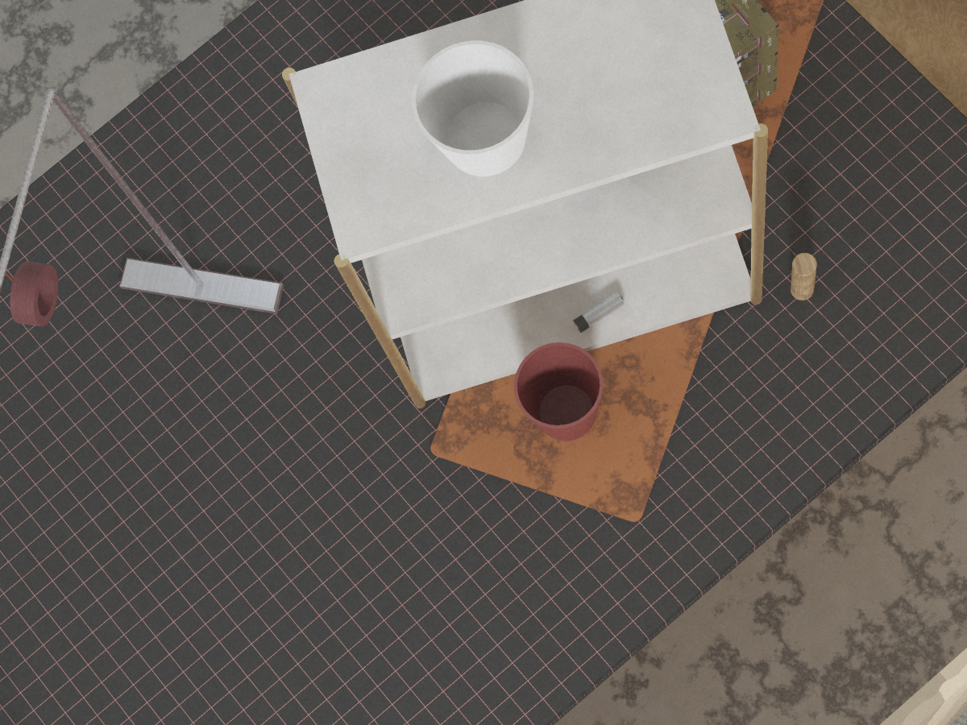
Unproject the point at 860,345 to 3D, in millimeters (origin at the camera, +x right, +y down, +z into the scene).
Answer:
(353, -16, 1976)

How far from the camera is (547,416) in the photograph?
6.510 ft

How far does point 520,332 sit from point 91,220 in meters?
0.451

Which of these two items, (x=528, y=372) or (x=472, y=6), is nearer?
(x=528, y=372)

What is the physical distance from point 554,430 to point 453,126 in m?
0.382

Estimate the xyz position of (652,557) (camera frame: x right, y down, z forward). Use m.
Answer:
(0.155, 0.179, 1.943)

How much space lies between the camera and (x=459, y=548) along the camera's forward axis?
6.449ft

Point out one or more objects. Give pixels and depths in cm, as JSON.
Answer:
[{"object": "cup", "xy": [475, 105], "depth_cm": 162.6}, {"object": "battery", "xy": [599, 312], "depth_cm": 198.5}]

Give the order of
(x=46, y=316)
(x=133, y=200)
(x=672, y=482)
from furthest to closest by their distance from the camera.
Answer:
(x=672, y=482) → (x=133, y=200) → (x=46, y=316)

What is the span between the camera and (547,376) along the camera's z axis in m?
1.963

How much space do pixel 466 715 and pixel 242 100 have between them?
65.8cm

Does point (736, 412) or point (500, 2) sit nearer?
point (736, 412)

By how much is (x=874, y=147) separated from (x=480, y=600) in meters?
0.576

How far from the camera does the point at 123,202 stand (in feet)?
6.900

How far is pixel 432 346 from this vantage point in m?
2.009

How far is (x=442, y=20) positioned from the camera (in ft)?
6.950

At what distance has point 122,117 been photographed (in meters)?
2.130

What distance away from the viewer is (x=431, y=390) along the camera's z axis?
1.997m
